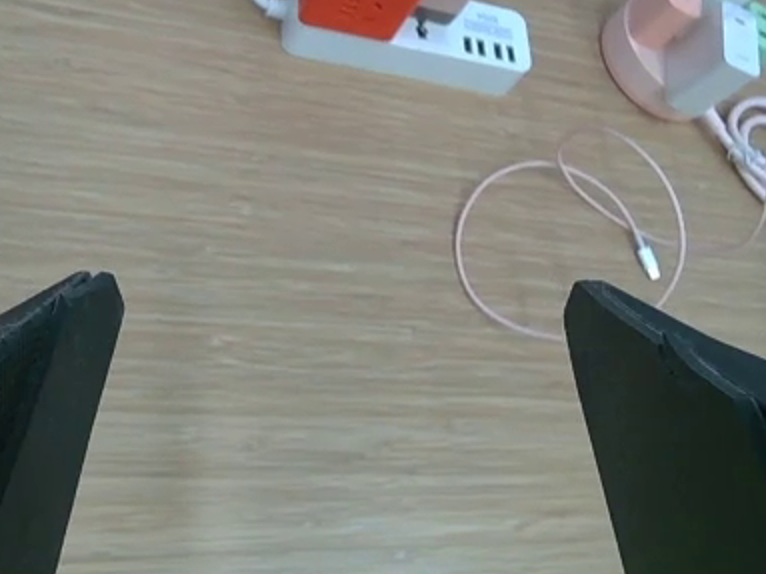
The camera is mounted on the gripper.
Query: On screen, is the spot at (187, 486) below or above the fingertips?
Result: The spot at (187, 486) appears below the fingertips in the camera image.
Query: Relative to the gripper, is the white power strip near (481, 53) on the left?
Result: Nope
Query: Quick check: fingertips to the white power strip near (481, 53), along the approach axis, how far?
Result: That'd be 30.2 centimetres.
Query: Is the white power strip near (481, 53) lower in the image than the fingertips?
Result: Nope.
